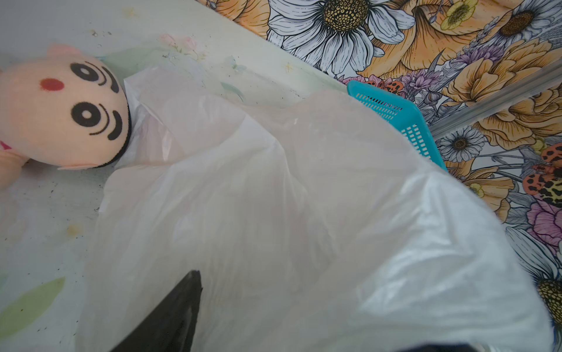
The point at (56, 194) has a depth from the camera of 219 millimetres.
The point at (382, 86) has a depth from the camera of 628 millimetres.
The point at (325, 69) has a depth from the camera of 588 millimetres.
